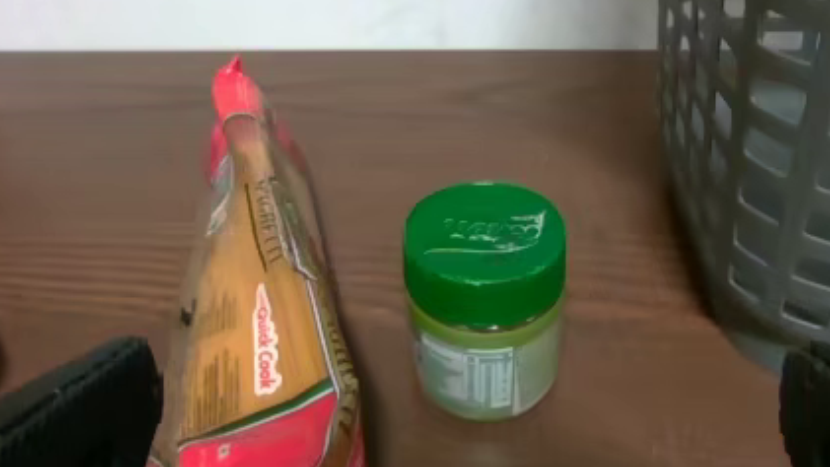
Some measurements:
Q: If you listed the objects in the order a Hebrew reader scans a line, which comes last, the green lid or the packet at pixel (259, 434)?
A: The packet
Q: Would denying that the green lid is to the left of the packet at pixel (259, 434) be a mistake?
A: No
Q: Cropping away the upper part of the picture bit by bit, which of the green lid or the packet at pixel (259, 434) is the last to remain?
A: The packet
